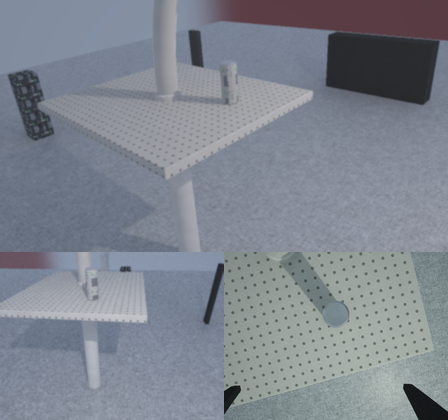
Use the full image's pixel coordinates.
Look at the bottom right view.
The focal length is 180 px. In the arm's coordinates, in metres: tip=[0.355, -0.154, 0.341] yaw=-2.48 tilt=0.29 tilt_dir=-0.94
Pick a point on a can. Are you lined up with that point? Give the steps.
Can: pixel (336, 314)
Where the gripper would land: (332, 336)
Gap right in the image ≈ 0.011 m
Gap up in the image ≈ 0.053 m
Image right, in the arm's axes = (cos(yaw), sin(yaw)) = (cos(-2.48), sin(-2.48)) = (-0.789, -0.614)
Image up, in the arm's axes = (-sin(yaw), cos(yaw)) = (0.614, -0.789)
Move = gap right × image right + gap up × image up = 0.011 × (-0.789, -0.614) + 0.053 × (0.614, -0.789) = (0.024, -0.049) m
Goal = tip + move = (0.355, -0.154) + (0.024, -0.049) = (0.379, -0.203) m
Distance to move = √(0.024² + (-0.049)²) = 0.055 m
Lined up (within 0.02 m)? 0.055 ≥ 0.02, so no
